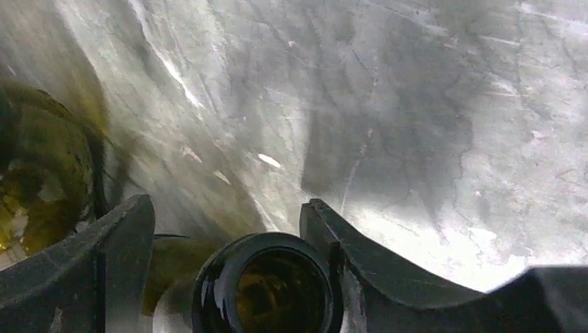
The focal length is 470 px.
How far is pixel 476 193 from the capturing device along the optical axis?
0.121 meters

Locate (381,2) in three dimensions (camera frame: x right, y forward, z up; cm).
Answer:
(1.8, 9.8, 3.4)

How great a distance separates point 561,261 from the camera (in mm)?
123

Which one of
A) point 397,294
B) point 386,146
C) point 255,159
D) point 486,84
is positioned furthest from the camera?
point 255,159

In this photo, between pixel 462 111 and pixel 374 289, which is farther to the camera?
pixel 462 111

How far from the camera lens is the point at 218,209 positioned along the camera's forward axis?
203 mm

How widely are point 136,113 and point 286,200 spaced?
0.228ft

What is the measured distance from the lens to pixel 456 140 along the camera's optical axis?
0.113 meters

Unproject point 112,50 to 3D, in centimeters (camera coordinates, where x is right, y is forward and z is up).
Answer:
(-6.5, 16.1, 4.1)

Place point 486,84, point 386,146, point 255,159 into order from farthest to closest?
point 255,159
point 386,146
point 486,84

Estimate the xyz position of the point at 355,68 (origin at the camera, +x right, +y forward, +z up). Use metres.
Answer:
(0.014, 0.113, 0.023)

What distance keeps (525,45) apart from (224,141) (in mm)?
100

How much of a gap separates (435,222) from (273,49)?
0.065m

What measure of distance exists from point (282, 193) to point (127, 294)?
6.9cm

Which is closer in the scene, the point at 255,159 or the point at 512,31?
the point at 512,31

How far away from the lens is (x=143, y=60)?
0.510 ft

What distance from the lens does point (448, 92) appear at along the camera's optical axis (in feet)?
0.344

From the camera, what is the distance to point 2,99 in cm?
12.1

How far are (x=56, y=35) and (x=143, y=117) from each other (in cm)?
4.6

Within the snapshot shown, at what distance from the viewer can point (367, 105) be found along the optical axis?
119mm

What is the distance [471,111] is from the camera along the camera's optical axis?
0.106m

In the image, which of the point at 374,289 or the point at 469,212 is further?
the point at 469,212

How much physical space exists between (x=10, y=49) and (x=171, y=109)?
101mm
